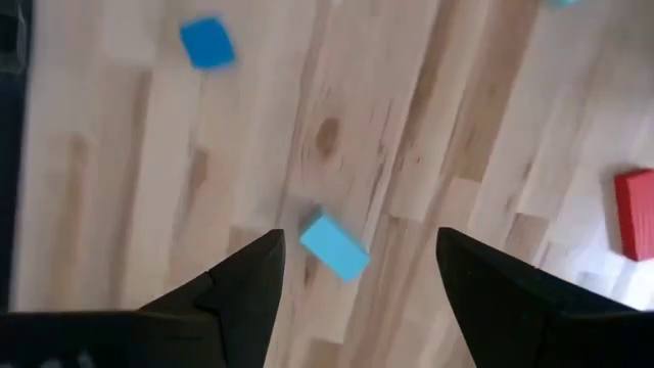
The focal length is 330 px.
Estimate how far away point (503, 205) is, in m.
0.323
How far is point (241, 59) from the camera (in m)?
0.282
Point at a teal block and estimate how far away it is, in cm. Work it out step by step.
Position in the image: (334, 246)
Opposite edges: (320, 260), (346, 231)
Span in the image = sqrt((346 - 320)^2 + (260 - 231)^2) = 39 px
Actual span ≈ 3.5 cm
Depth = focal length * actual span / span in the image = 330 * 3.5 / 39 = 29.6 cm
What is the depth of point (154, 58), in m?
0.277
